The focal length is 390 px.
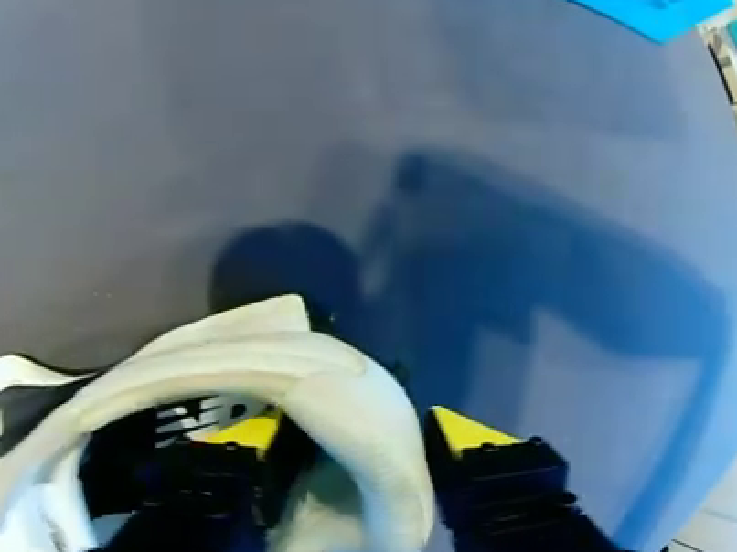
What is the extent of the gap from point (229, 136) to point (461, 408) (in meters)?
0.190

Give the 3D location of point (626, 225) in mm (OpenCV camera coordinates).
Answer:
(206, -39, 256)

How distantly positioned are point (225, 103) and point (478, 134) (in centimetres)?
14.5

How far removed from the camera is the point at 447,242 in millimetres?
204

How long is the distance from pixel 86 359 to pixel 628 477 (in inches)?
16.28

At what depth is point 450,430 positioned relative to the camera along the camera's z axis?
100mm

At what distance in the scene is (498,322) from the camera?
0.213m

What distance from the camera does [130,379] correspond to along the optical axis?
0.093 meters

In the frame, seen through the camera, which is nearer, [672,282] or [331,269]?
[331,269]

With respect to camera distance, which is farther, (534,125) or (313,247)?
(534,125)

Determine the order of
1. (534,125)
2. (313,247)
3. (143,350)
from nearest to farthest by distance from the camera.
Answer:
1. (143,350)
2. (313,247)
3. (534,125)

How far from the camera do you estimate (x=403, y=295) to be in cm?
19.6

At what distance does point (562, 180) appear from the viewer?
23.4 cm

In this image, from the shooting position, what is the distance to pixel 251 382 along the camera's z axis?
97 mm

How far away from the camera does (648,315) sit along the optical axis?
26.3 cm

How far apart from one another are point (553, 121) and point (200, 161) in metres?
0.230

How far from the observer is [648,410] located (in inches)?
10.38

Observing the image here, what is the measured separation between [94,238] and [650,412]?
1.403 feet

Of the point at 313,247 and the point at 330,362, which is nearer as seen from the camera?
the point at 330,362

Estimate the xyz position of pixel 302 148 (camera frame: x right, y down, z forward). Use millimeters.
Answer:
(-33, -63, 182)

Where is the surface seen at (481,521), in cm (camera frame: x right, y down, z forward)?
(2.5, 5.3, 6.9)

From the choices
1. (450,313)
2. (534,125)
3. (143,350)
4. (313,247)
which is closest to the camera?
(143,350)
